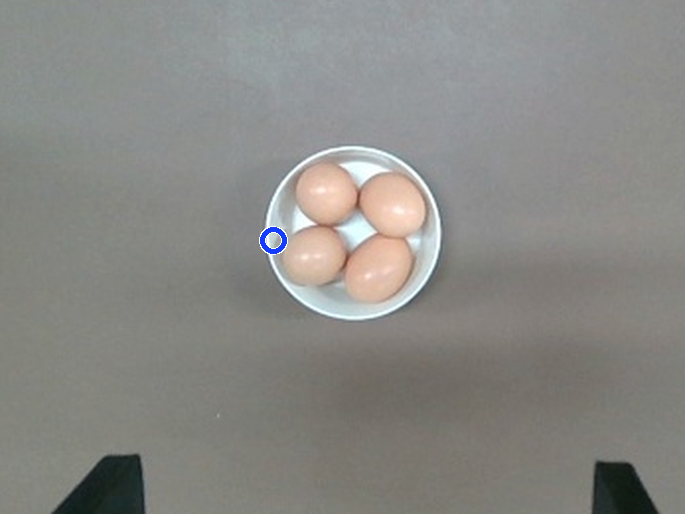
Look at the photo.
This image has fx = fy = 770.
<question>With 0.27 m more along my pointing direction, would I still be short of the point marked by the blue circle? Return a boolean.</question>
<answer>true</answer>
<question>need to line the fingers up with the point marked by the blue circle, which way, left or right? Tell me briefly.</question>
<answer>Left!</answer>
